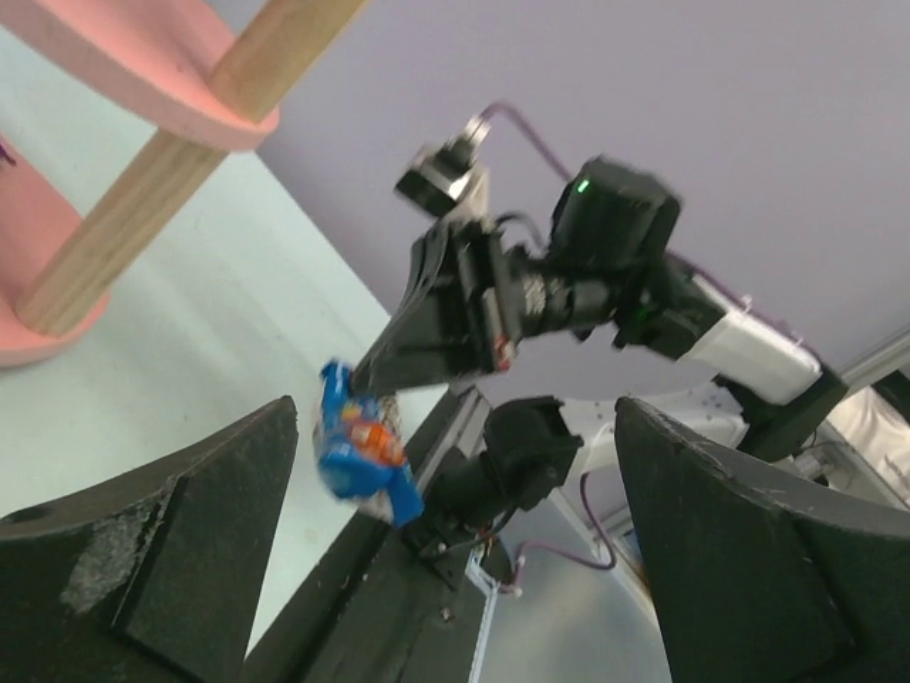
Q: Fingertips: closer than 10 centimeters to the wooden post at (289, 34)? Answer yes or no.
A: no
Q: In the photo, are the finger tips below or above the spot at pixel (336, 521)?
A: above
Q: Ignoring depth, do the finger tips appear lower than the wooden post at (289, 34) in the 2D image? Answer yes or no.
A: yes
